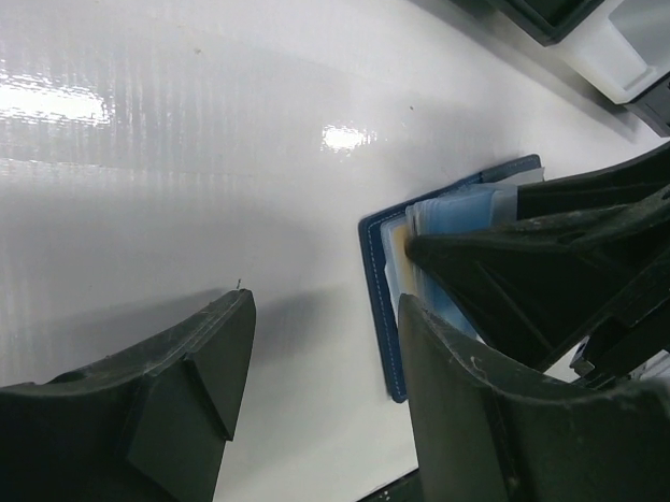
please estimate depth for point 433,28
About 0.215m.

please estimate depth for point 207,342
About 0.097m.

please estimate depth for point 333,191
About 0.188m.

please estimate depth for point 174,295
About 0.149m.

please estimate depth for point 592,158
About 0.356m.

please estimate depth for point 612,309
About 0.142m.

